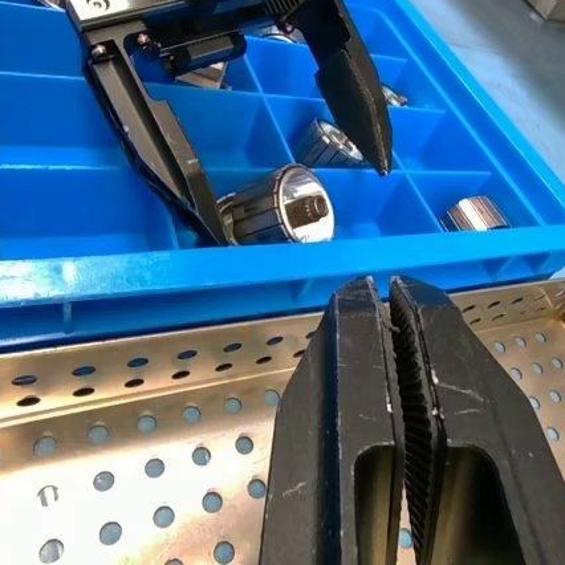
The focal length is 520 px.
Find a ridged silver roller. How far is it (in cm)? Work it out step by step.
Pixel: (475, 214)
Edge pixels: (447, 212), (500, 212)
Size in pixels = 500 - 447 = 53 px
Physical size: about 2.4 cm
Depth = focal length * physical size / size in pixels = 520 * 2.4 / 53 = 23.5 cm
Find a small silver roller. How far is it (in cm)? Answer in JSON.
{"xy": [324, 146], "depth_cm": 24.6}
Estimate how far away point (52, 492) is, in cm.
14.5
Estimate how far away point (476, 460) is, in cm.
6.1
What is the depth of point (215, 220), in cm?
16.9
